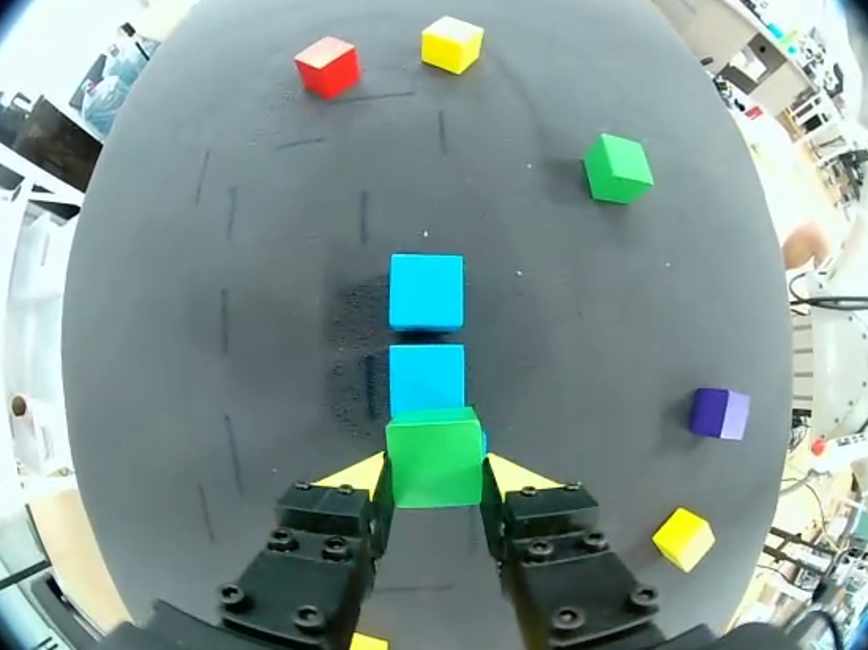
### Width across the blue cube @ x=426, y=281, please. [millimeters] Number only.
30

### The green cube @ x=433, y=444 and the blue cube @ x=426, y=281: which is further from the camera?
blue cube

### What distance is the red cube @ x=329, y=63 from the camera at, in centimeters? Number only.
14.5

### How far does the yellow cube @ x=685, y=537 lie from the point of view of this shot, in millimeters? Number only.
135

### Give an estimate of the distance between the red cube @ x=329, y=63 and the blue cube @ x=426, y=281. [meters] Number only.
0.156

